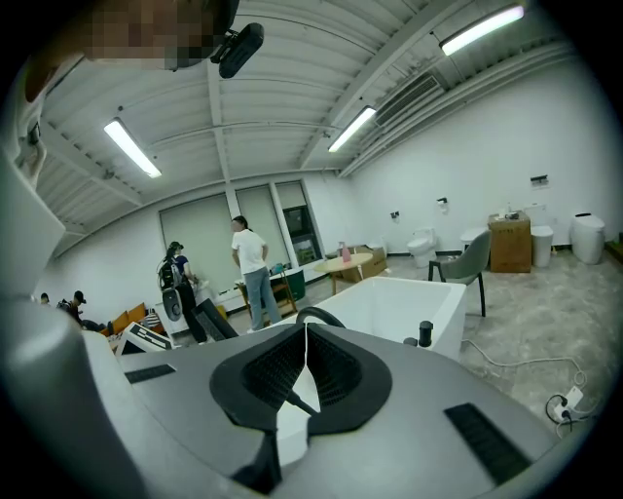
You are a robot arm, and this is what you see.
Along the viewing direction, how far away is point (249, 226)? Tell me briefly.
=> Estimated at 3.00 meters.
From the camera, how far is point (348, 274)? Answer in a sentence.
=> The camera is 2.79 meters from point (348, 274).
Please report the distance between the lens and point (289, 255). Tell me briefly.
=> Estimated at 3.25 meters.
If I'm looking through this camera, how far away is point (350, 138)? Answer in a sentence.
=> It's about 2.61 meters away.
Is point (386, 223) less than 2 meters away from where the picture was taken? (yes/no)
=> No.
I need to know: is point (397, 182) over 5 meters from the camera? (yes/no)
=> No.
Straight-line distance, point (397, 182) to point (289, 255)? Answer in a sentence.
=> It comes to 2.89 meters.
